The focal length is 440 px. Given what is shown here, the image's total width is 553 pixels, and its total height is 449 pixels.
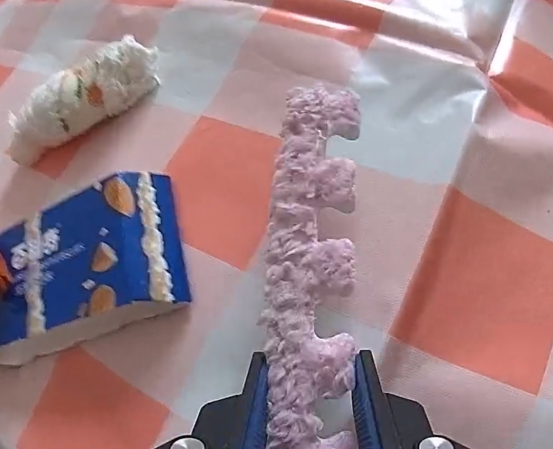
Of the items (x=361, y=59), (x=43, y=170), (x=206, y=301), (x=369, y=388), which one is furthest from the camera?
(x=43, y=170)

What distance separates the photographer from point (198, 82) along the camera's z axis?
0.668ft

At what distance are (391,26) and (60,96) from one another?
160mm

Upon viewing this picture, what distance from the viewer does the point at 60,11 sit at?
26.3 cm

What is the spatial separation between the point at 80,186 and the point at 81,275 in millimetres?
60

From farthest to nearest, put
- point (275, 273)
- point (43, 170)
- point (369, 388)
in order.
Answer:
point (43, 170) > point (275, 273) > point (369, 388)

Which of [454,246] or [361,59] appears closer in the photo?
[454,246]

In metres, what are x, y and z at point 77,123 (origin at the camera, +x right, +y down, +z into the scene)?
(-0.097, -0.050, 0.193)

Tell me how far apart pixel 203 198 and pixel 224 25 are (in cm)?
9.9

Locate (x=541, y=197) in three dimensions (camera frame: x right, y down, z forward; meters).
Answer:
(0.100, -0.012, 0.145)

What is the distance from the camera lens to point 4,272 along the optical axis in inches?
6.04

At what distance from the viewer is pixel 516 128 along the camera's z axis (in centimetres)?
15.7

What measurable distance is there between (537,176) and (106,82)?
7.60 inches

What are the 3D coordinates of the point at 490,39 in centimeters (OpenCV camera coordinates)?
(10.2, -9.3, 18.4)

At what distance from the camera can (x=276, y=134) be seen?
0.18 metres

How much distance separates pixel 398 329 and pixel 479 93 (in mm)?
102

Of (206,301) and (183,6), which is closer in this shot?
(206,301)

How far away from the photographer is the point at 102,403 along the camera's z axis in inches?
5.88

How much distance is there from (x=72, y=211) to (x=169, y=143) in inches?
2.12

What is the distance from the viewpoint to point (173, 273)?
157 millimetres

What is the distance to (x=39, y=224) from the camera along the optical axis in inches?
6.68

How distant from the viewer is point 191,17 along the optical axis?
0.719 feet
